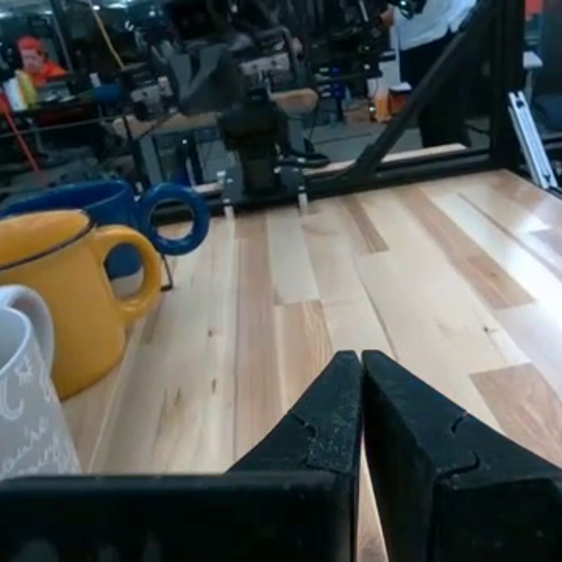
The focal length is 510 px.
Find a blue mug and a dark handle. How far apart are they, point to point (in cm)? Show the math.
Blue mug: pixel (125, 209), depth ≈ 42.4 cm
Dark handle: pixel (167, 192), depth ≈ 45.6 cm
Difference in the image plane ≈ 3.3 cm
Depth difference = 45.6 - 42.4 = 3.2 cm
Total distance = sqrt(difference in the image plane^2 + depth difference^2) = sqrt(3.3^2 + 3.2^2) = 4.6 cm
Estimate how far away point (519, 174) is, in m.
0.746
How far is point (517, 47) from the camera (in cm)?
70.0
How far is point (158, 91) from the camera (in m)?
0.521
